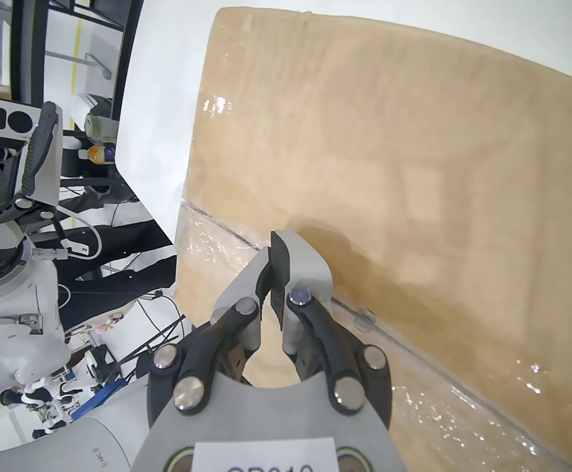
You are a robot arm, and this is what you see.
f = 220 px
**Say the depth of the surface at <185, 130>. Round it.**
37 cm

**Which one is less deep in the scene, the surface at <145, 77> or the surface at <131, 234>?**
the surface at <145, 77>

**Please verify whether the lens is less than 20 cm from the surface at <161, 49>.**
no

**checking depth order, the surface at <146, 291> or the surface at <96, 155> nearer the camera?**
the surface at <96, 155>

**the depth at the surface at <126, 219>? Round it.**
153 cm

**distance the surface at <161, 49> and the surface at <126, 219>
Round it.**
149 cm

